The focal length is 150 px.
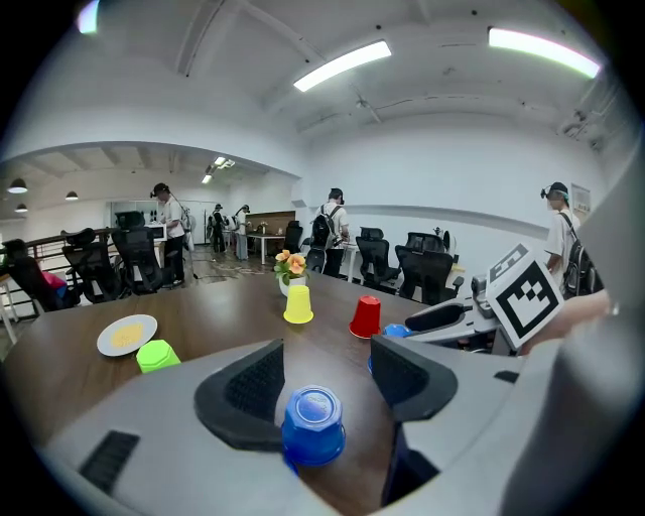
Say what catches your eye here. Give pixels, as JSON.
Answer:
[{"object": "upturned blue cup", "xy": [312, 424]}]

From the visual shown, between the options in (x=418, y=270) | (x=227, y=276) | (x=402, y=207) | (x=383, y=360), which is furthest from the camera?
(x=227, y=276)

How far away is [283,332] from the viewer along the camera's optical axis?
0.310 meters

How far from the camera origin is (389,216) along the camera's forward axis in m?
2.302

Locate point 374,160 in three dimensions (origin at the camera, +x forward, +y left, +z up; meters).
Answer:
(2.225, -0.820, 1.697)

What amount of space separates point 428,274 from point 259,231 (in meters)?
4.604

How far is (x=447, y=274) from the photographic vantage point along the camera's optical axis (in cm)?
102.4

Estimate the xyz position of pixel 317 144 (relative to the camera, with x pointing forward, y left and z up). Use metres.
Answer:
(2.840, 0.165, 2.550)

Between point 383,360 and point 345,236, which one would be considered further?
point 345,236

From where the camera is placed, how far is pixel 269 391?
0.067 m

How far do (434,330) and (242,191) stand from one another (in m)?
5.829

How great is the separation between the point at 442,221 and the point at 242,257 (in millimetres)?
4582

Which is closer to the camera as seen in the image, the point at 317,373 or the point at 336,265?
the point at 317,373

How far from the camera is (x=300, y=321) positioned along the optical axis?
34.9cm

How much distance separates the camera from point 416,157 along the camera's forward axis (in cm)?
183.2

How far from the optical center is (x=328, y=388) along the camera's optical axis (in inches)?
7.36

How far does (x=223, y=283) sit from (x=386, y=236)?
93.75 inches

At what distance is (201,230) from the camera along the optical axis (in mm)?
4406
